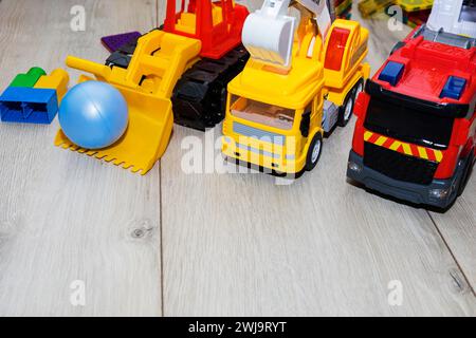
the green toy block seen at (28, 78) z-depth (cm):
97.9
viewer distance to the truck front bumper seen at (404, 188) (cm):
82.8
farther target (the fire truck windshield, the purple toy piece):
purple toy piece
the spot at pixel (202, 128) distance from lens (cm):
94.8
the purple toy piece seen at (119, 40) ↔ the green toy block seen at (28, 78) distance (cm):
17.1
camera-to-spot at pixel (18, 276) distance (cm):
77.5
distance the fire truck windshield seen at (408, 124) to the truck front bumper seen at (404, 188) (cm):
6.7
